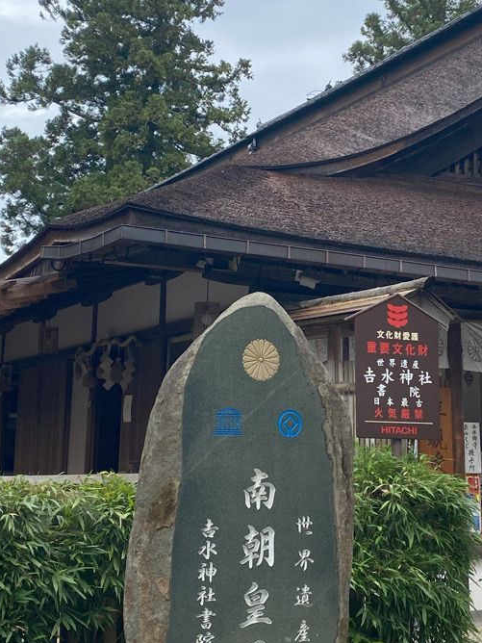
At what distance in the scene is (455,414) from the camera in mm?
8943

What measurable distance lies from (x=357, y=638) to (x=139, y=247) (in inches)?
139

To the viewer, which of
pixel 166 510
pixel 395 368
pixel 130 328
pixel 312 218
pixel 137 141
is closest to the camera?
pixel 166 510

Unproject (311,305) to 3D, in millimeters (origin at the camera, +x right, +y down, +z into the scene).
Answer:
(534, -123, 7937)

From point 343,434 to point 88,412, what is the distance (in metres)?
6.96

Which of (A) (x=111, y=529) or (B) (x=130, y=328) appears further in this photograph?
(B) (x=130, y=328)

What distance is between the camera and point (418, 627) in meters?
5.65

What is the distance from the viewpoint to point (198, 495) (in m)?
3.93

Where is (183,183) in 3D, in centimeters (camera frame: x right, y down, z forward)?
(-46, -112, 850)

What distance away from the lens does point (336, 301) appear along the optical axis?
303 inches

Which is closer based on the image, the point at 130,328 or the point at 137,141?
the point at 130,328

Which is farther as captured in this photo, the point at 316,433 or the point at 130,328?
the point at 130,328

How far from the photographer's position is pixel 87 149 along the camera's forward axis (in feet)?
92.9

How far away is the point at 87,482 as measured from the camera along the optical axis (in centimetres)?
527

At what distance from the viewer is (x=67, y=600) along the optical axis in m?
4.80

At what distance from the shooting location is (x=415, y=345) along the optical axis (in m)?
6.17

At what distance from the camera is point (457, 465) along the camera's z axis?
8.81m

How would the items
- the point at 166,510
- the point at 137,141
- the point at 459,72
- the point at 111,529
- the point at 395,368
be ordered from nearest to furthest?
the point at 166,510
the point at 111,529
the point at 395,368
the point at 459,72
the point at 137,141

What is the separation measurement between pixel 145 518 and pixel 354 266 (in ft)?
14.8

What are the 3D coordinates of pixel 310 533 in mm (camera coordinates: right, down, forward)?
(274, 824, 4146)

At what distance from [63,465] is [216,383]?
302 inches

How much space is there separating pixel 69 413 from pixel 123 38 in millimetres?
20269

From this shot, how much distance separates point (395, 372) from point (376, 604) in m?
1.33
